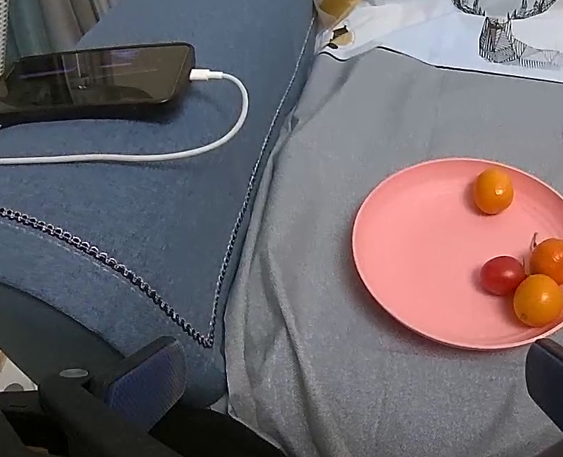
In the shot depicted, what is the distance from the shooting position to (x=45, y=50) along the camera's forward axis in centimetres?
80.7

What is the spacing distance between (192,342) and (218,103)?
0.564 ft

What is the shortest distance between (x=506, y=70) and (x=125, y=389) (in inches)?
24.07

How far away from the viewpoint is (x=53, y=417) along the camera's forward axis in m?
0.09

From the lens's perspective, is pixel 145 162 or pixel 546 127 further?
pixel 546 127

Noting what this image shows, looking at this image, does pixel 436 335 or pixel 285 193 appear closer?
pixel 436 335

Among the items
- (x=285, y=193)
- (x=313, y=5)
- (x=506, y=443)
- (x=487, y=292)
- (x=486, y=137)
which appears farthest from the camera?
(x=313, y=5)

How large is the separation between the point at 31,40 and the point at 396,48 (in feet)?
1.95

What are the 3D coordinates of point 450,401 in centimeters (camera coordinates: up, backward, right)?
(-11.9, -33.0, 11.2)

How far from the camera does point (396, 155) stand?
19.65 inches

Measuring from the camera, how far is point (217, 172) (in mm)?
375

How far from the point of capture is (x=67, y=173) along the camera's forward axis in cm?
30.0

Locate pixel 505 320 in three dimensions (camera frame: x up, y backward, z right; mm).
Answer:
(-70, -357, 163)

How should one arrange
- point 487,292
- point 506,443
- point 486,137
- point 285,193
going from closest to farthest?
point 506,443, point 487,292, point 285,193, point 486,137

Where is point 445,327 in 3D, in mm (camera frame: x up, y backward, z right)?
(-73, -363, 118)

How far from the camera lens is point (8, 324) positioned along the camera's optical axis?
0.949 feet

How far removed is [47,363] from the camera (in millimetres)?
317

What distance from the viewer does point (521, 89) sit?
55.4 centimetres

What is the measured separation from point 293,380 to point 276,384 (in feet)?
0.04

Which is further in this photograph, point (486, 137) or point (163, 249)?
point (486, 137)

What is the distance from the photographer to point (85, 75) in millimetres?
350

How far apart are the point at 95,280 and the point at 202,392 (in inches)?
4.34

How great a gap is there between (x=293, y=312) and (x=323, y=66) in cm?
35.4
